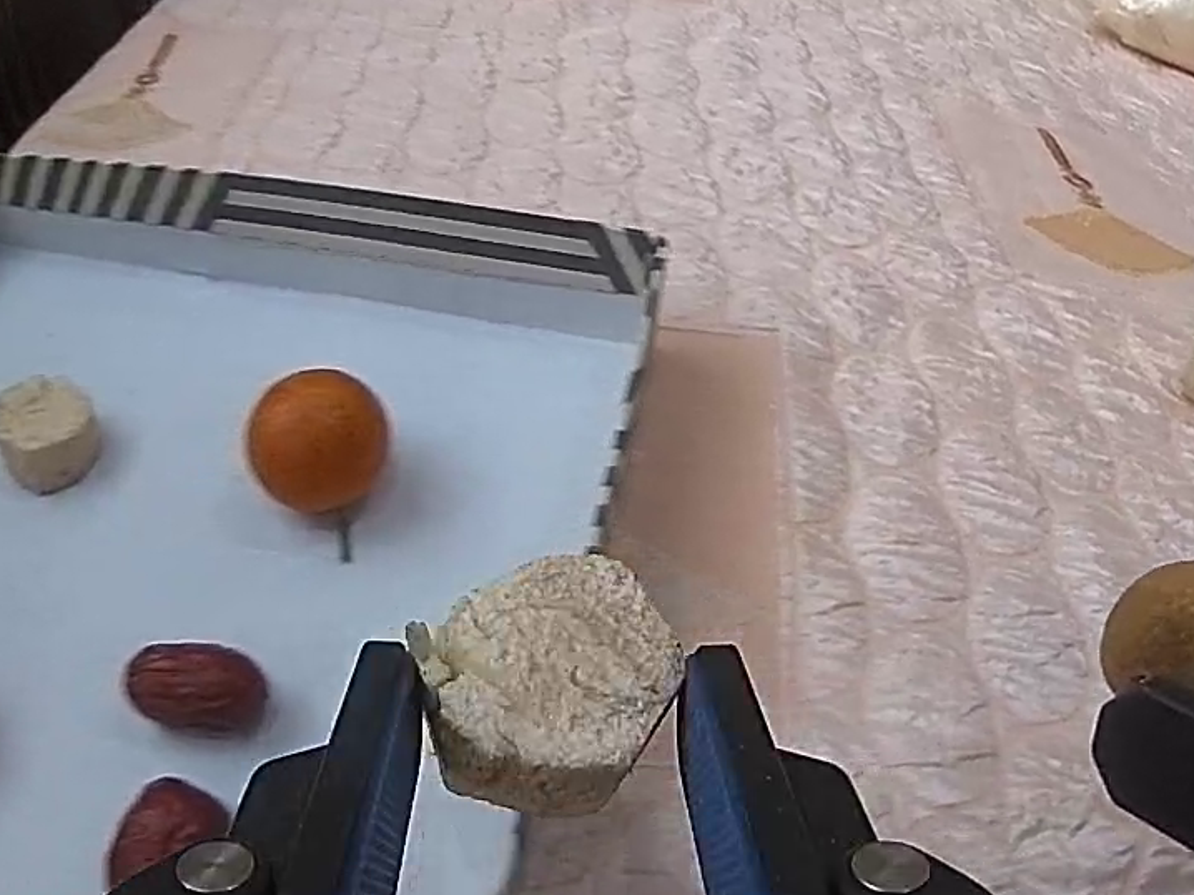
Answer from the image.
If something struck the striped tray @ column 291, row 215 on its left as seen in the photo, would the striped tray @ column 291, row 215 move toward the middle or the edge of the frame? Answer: the middle
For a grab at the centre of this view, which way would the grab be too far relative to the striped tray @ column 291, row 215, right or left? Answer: right
